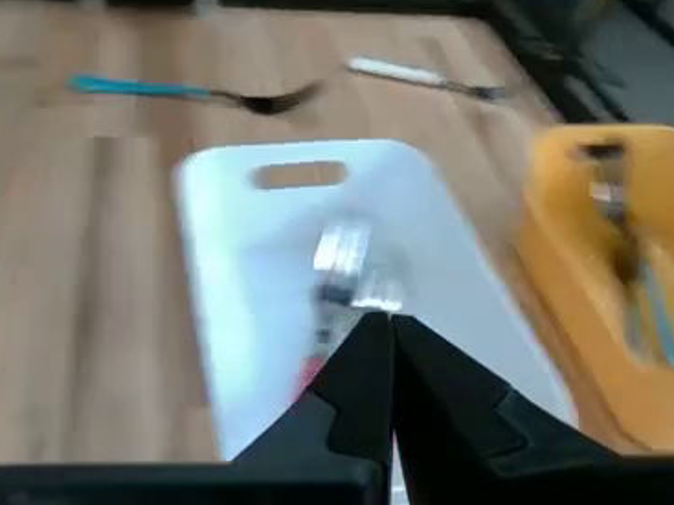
**Question:** Say which is more distant from the camera: pixel (460, 177) or pixel (476, 81). Reply in plain English.
**Answer:** Of pixel (460, 177) and pixel (476, 81), the one farther from the camera is pixel (476, 81).

**Question:** Say which is more distant from the camera: pixel (652, 6) or pixel (603, 270). Reply in plain English.
**Answer:** Of pixel (652, 6) and pixel (603, 270), the one farther from the camera is pixel (652, 6).

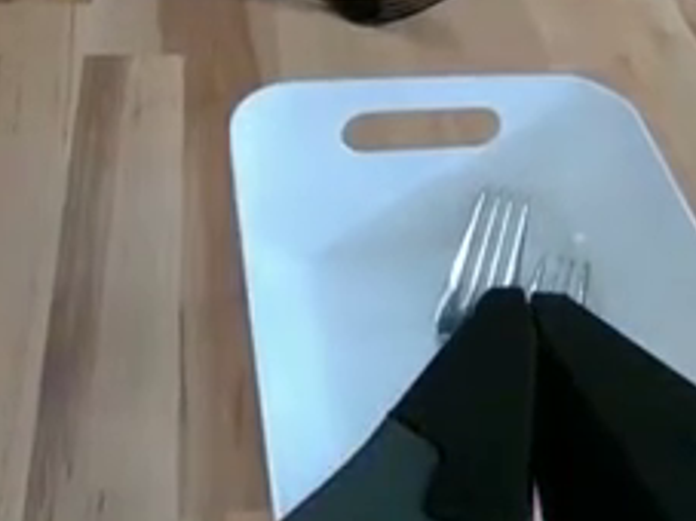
**Question:** Say which is more distant from the camera: pixel (68, 133) or pixel (623, 237). Reply in plain English.
**Answer:** Of pixel (68, 133) and pixel (623, 237), the one farther from the camera is pixel (68, 133).

**Question:** Say which is more distant from the camera: pixel (188, 464) or pixel (676, 507). Reply in plain English.
**Answer:** Of pixel (188, 464) and pixel (676, 507), the one farther from the camera is pixel (188, 464).

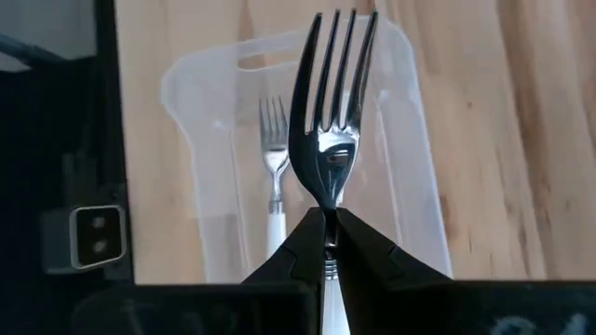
**Question:** Say which is more distant from the camera: pixel (79, 235) or pixel (64, 58). Reply in plain English.
**Answer:** Of pixel (79, 235) and pixel (64, 58), the one farther from the camera is pixel (64, 58).

